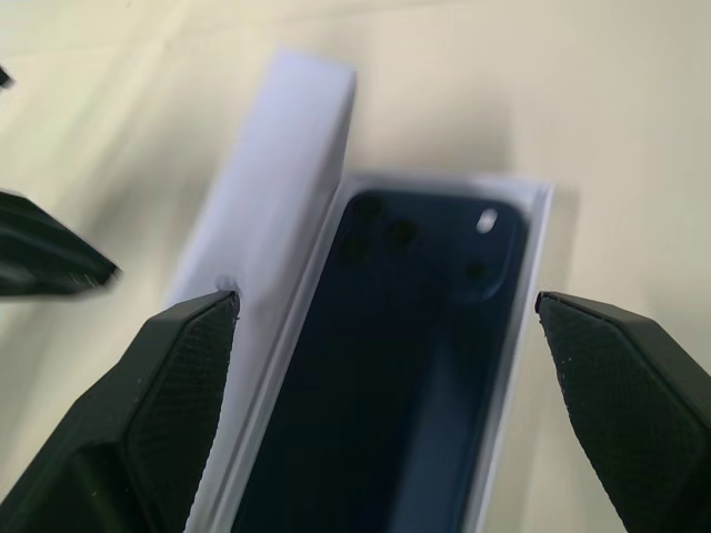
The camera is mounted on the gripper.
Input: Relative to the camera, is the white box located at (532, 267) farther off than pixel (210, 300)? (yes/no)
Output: Yes.
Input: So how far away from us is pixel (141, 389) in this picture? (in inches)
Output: 2.4 inches.
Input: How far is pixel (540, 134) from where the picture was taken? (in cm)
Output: 16.7 centimeters.
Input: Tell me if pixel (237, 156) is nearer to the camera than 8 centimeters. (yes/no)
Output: No.
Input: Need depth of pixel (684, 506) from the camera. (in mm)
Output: 61 millimeters.
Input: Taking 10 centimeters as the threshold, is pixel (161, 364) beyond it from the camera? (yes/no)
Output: No.
